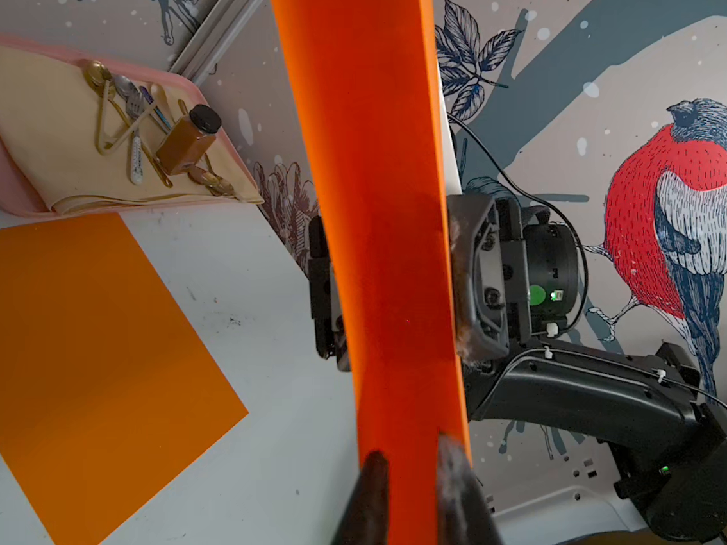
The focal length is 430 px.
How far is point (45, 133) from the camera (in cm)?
53.0
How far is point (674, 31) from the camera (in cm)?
58.2
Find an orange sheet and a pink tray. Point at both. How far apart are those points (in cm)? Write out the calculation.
Orange sheet: pixel (100, 395), depth: about 42.1 cm
Pink tray: pixel (11, 192), depth: about 46.3 cm
Difference in the image plane: about 22.7 cm
Depth difference = 46.3 - 42.1 = 4.2 cm
Distance = sqrt(difference in the image plane^2 + depth difference^2) = sqrt(22.7^2 + 4.2^2) = 23.1 cm
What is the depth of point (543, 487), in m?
0.413
